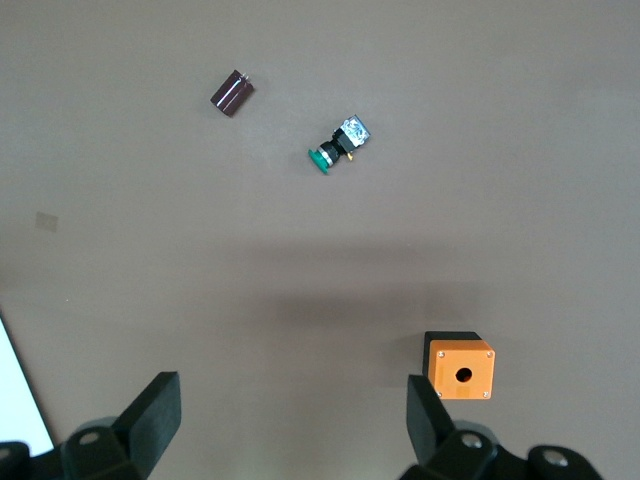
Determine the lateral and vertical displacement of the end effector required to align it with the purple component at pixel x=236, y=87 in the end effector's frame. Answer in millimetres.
94 mm to the left and 215 mm up
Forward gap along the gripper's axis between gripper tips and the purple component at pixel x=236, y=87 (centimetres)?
around 35.0 cm
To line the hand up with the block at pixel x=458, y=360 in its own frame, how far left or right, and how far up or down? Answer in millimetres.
194 mm to the right and 137 mm down
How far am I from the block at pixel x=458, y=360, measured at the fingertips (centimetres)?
around 40.8 cm
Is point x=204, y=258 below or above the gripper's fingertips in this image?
above
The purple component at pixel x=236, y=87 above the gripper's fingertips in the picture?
yes
